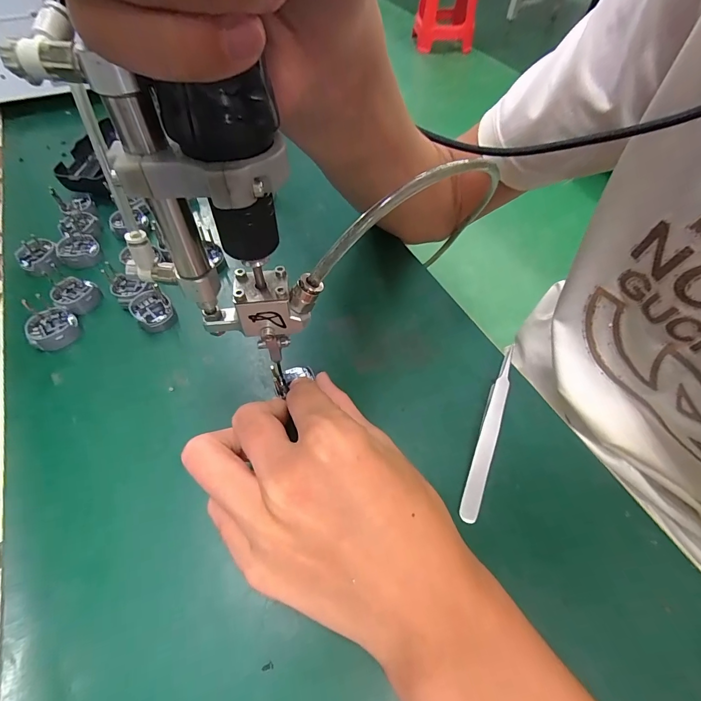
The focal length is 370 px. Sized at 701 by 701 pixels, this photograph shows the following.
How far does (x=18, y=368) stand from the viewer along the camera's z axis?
0.242 m

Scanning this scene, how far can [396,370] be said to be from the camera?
0.798ft

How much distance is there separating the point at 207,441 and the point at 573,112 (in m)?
0.283

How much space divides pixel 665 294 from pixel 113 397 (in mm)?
365

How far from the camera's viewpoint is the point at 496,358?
24.5 centimetres

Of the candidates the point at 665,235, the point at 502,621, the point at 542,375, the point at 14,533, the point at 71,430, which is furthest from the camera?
the point at 542,375

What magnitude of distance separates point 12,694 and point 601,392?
16.01 inches

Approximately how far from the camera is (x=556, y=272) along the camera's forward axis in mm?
1139

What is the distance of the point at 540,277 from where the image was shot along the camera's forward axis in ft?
3.757

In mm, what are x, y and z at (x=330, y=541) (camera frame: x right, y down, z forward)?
(-7, 67, 130)

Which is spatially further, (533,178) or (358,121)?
(533,178)

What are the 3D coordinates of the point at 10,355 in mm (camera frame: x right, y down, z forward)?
(-227, 3, 247)

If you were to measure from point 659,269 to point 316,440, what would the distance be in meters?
0.262

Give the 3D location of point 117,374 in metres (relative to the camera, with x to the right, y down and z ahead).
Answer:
(-0.149, 0.015, 0.237)

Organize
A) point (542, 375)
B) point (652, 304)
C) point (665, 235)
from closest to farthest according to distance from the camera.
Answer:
1. point (665, 235)
2. point (652, 304)
3. point (542, 375)

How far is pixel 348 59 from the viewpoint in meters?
0.126

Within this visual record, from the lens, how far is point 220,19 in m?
0.082

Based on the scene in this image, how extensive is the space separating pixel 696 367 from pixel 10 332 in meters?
0.480

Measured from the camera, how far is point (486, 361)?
24.3 centimetres

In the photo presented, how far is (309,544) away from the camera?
13.1 cm

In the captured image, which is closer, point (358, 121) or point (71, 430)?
point (358, 121)

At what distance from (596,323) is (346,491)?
0.281 metres

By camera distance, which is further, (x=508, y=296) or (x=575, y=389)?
(x=508, y=296)
